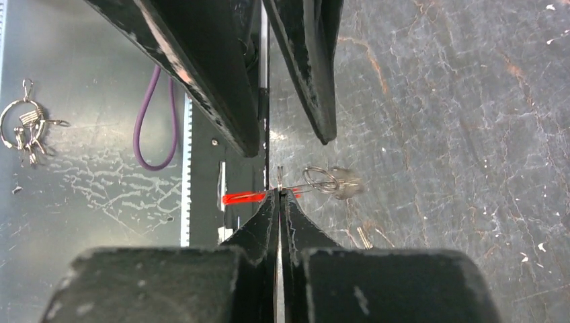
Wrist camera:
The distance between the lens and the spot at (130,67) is 46.1 cm.
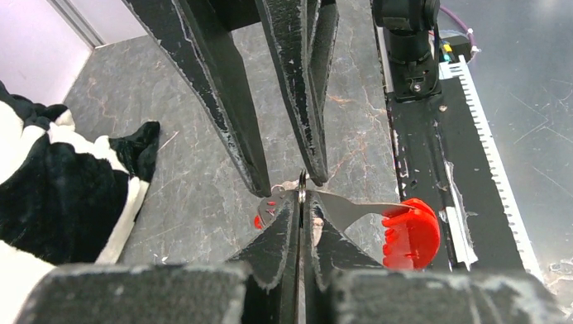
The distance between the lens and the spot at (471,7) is 61.6 cm.
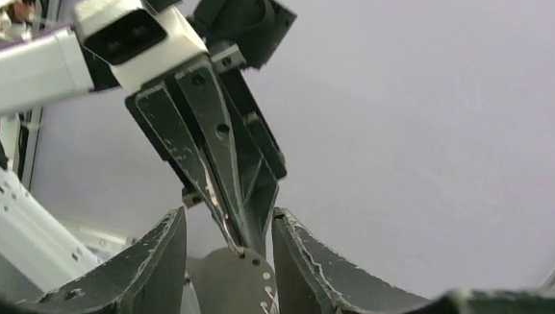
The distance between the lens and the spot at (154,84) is 24.5 cm.
